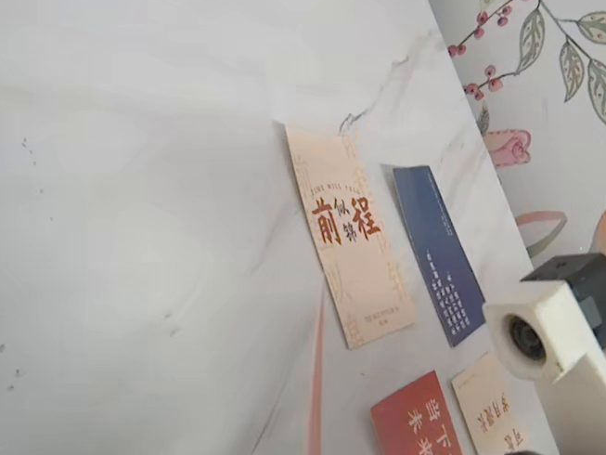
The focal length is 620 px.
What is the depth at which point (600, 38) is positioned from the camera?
2.360 feet

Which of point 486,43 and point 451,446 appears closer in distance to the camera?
point 451,446

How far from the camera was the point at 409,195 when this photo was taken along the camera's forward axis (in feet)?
1.740

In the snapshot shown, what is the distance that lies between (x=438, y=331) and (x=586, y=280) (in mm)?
262

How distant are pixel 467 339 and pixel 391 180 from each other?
139 mm

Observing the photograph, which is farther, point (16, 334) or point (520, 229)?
point (520, 229)

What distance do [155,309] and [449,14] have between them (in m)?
0.674

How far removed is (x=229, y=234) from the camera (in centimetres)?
34.6

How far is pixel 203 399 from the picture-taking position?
295mm

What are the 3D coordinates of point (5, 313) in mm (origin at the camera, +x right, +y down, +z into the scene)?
(-112, 30, 239)

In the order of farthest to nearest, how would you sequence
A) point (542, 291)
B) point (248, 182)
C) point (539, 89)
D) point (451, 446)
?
point (539, 89)
point (451, 446)
point (248, 182)
point (542, 291)

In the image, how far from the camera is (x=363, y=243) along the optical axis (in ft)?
1.477

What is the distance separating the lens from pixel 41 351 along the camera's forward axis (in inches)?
9.64

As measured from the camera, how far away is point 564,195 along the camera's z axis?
0.753 metres

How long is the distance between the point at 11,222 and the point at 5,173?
2.1 cm

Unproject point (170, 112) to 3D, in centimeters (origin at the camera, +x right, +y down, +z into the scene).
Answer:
(-7.3, -6.0, 34.6)

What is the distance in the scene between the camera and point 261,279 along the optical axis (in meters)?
0.354

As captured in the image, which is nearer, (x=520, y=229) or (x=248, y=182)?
(x=248, y=182)

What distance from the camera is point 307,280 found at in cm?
38.6

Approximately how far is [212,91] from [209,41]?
37 millimetres

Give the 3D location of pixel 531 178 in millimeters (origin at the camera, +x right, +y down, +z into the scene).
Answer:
(287, -58, 775)

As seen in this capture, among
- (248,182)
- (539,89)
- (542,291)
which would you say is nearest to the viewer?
(542,291)

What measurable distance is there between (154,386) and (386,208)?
267 millimetres
